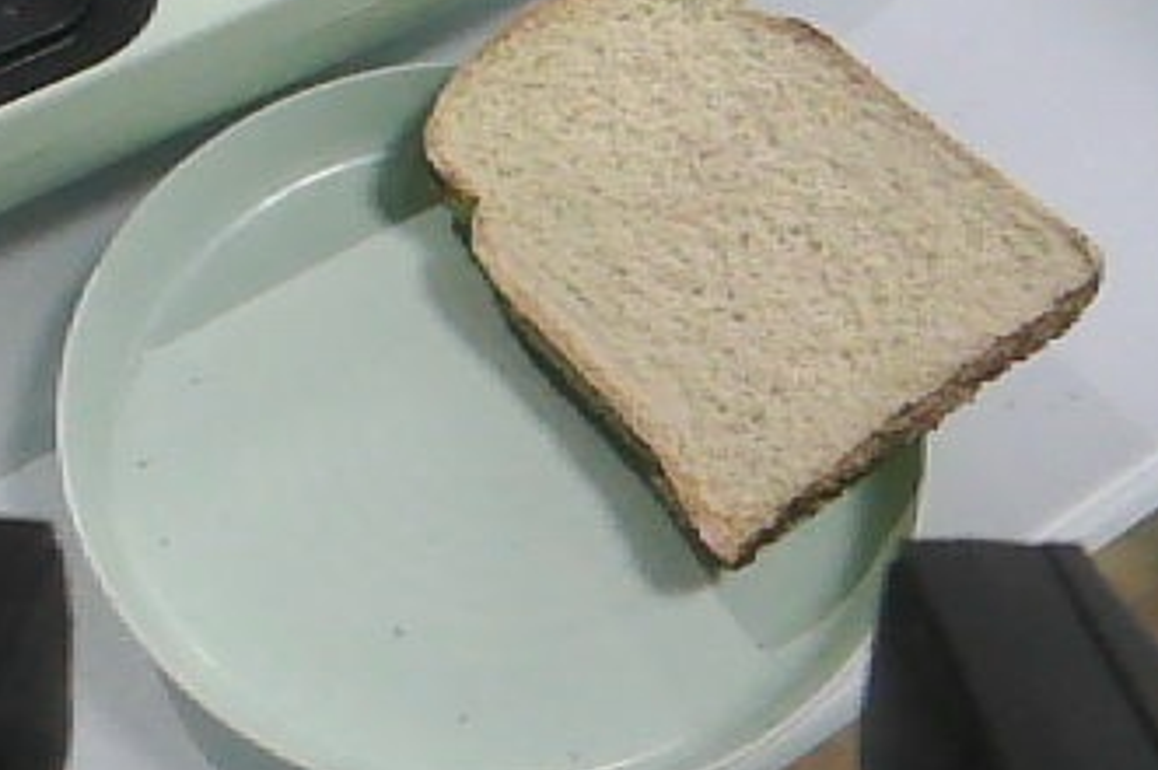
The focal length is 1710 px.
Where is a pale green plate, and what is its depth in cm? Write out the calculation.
Location: (313, 551)
Endpoints: (128, 228), (781, 751)
Size in pixels = √((781 - 128)² + (751 - 228)²) = 837 px
Actual size ≈ 17.9 cm
Depth = focal length × actual size / size in pixels = 1710 × 17.9 / 837 = 36.6 cm
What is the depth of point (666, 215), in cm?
39.3
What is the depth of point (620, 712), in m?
0.346
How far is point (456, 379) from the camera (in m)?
0.392
